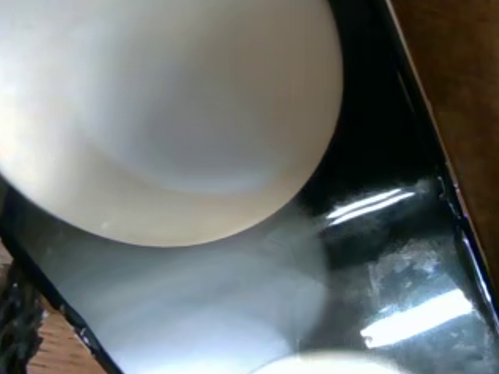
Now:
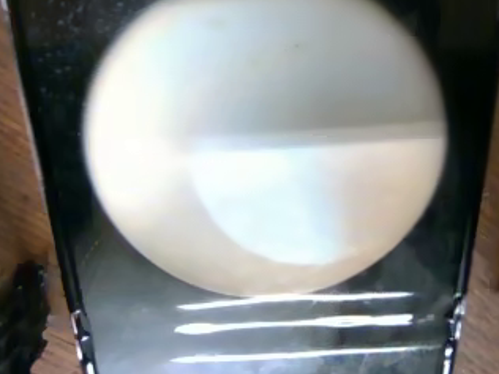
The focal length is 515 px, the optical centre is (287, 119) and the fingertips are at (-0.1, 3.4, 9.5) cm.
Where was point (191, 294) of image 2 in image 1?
[156, 257]
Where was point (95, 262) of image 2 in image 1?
[52, 253]
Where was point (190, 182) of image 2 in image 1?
[84, 138]
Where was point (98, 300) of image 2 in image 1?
[76, 290]
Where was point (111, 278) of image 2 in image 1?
[76, 266]
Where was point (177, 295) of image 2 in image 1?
[143, 262]
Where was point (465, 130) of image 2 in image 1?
out of view
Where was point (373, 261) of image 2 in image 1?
[317, 157]
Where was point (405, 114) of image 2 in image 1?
out of view
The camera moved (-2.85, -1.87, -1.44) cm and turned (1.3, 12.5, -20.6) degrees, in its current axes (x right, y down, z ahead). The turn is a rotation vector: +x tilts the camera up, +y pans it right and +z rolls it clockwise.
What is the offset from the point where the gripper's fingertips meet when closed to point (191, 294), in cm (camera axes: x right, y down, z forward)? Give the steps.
Same point in image 1: (156, 257)
Lens distortion: small
Corrected for the turn = (156, 257) rotated by (-1.3, -12.5, 20.6) degrees = (-20, 201)
Disparity in x = -20 - 191 = -211 px
Pixels from centre = -20 - 287 = -307 px
Depth = (focal length * move right - pixels from centre * move ahead) / disparity = (515 * (-2.85) - (-307) * (-1.44)) / (-211) = (-1467.75 - 442.08) / (-211) = -1909.83 / (-211) = 9.1 cm
Right of the camera = (x - centre x) * depth / focal length = (191 - 287) * 9.1 / 515 = -1.7 cm
Down from the camera = (y - centre y) * depth / focal length = (294 - 119) * 9.1 / 515 = 3.1 cm
Offset = (right, down, depth) - fingertips = (-1.7, 3.1, 9.1) - (-0.1, 3.4, 9.5) = (-1.6, -0.3, -0.4) cm
Between the fingers? yes
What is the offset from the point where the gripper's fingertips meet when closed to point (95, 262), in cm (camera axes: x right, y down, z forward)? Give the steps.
Same point in image 1: (52, 253)
Lens distortion: small
Corrected for the turn = (52, 253) rotated by (-1.3, -12.5, 20.6) degrees = (-143, 159)
Disparity in x = -143 - 95 = -238 px
Pixels from centre = -143 - 287 = -430 px
Depth = (focal length * move right - pixels from centre * move ahead) / disparity = (515 * (-2.85) - (-430) * (-1.44)) / (-238) = (-1467.75 - 619.2) / (-238) = -2086.95 / (-238) = 8.8 cm
Right of the camera = (x - centre x) * depth / focal length = (95 - 287) * 8.8 / 515 = -3.3 cm
Down from the camera = (y - centre y) * depth / focal length = (262 - 119) * 8.8 / 515 = 2.4 cm
Offset = (right, down, depth) - fingertips = (-3.3, 2.4, 8.8) - (-0.1, 3.4, 9.5) = (-3.2, -1.0, -0.7) cm
Between the fingers? maybe
